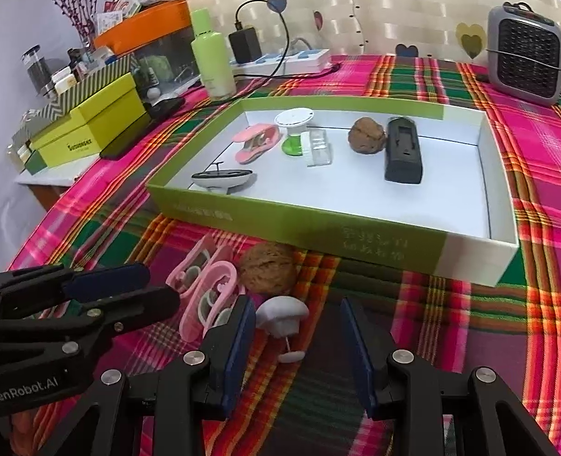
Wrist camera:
How much more depth does the surface at (x=366, y=111) have than the surface at (x=330, y=311)? No need to be exact. Write numbers in words.
ninety millimetres
Which of these is closer to the viewer: the surface at (x=341, y=117) or the surface at (x=252, y=109)?
the surface at (x=341, y=117)
camera to the surface at (x=375, y=271) distance pls
No need to be exact. Write numbers in words.
one hundred forty-five millimetres
Not the pixel distance, the real one: how far is the surface at (x=341, y=117) from the surface at (x=375, y=271)? No need to be exact. Write numbers in words.
one hundred fifty-nine millimetres
Distance of the surface at (x=172, y=345) from the lens? No need to be exact. Write numbers in words.
one hundred forty-three millimetres
Measure how far the surface at (x=330, y=311) and the surface at (x=172, y=345) are from each other. No need to be exact. Write numbers in words.
ninety-one millimetres
